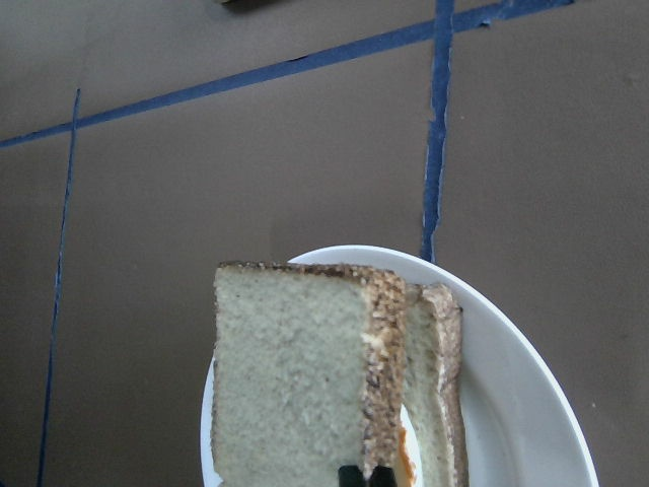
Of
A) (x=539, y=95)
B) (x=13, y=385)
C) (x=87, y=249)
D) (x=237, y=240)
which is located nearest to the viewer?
(x=539, y=95)

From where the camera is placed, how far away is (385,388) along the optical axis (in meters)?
0.126

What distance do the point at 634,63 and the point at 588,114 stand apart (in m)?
0.024

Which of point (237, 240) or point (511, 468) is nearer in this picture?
point (511, 468)

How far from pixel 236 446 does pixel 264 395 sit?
20 mm

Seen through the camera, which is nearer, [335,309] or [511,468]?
[335,309]

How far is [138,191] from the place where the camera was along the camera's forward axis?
1.301 ft

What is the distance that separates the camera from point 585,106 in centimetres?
19.2

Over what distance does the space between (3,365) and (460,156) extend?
579 millimetres

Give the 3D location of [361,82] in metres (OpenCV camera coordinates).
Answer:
(0.020, -0.089, 0.263)

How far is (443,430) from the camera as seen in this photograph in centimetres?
18.0

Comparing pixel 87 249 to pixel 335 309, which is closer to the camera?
pixel 335 309

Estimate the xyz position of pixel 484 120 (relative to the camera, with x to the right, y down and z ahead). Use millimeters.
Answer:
(74, -56, 218)

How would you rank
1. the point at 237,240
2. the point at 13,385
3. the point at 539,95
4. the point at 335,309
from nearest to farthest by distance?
1. the point at 335,309
2. the point at 539,95
3. the point at 237,240
4. the point at 13,385

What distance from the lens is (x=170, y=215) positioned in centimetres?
36.5

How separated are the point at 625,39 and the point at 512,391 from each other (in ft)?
0.476

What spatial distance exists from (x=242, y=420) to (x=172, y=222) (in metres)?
0.249

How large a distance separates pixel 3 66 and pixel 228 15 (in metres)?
0.483

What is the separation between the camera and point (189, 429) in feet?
1.087

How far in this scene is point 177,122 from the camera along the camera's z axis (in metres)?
0.369

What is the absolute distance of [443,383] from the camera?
0.590 feet

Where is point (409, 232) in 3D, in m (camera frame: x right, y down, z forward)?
(0.042, -0.005, 0.237)

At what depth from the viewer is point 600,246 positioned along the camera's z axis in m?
0.185
